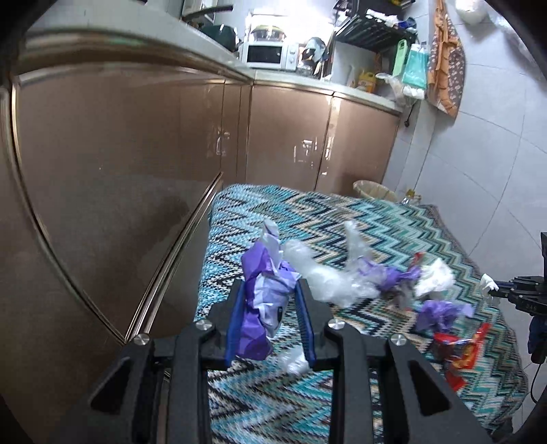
The range from the camera to the spot at [317, 288] is 0.22 metres.
Subtracting the depth of the crumpled purple-and-white wrapper at pixel [263, 294] from that of the spot at [149, 171] gives 0.14 metres.
The image puts the spot at [155, 313] at a depth of 0.27 metres.
Given the spot at [129, 247] and the spot at [438, 215], the farther one from the lens is the spot at [438, 215].
From the camera's viewpoint, the farther of the spot at [417, 322] and the spot at [222, 375] is the spot at [417, 322].
The distance separating the crumpled purple-and-white wrapper at pixel [263, 294] and the spot at [222, 375] is roughly 0.13 metres.
From the spot at [155, 313] to the spot at [129, 247] it is 0.12 metres.
The actual distance between the spot at [317, 288] and the spot at [417, 322] is close to 0.15 metres.
